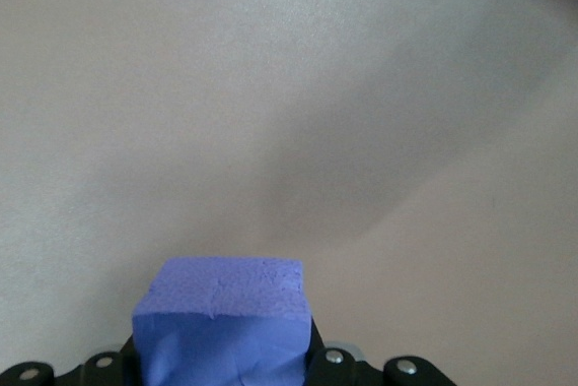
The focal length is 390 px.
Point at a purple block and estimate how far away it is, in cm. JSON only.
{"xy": [220, 325], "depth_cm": 11.1}
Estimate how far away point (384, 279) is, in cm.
28.5
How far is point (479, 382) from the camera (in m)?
0.306
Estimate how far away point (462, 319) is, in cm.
29.5
